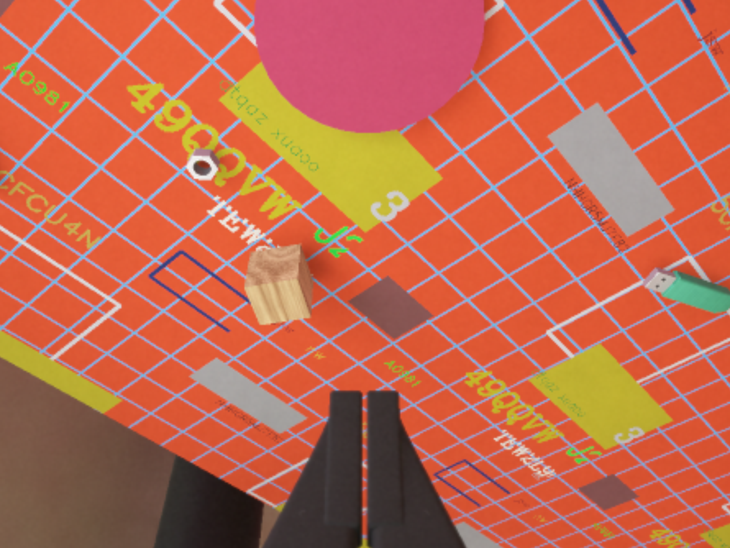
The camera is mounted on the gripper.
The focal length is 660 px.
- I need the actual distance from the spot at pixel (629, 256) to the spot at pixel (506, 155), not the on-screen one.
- 9.7 centimetres
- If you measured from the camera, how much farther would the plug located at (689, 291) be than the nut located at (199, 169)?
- 5.0 centimetres
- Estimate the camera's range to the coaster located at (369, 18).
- 26.2 centimetres
